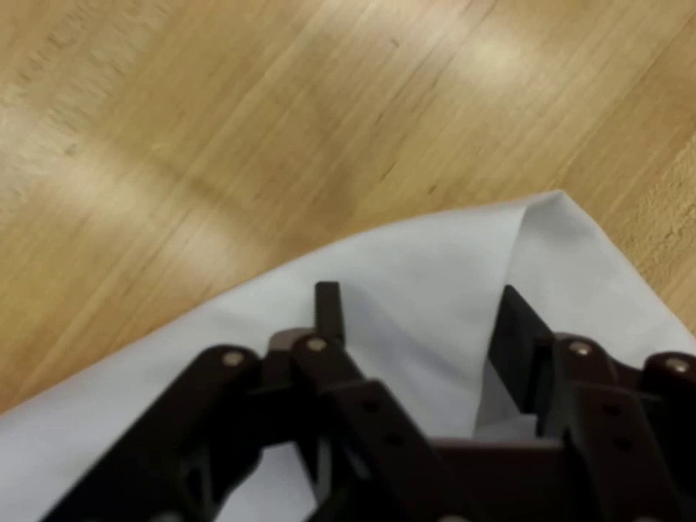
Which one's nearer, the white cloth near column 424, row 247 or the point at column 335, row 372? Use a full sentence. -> Of the white cloth near column 424, row 247 and the point at column 335, row 372, the one in front from the camera's view is the point at column 335, row 372.
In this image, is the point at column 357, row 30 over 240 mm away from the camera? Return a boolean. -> False
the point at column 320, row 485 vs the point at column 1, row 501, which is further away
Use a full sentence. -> Ranking the point at column 320, row 485 and the point at column 1, row 501 by depth, the farther comes out as the point at column 1, row 501.
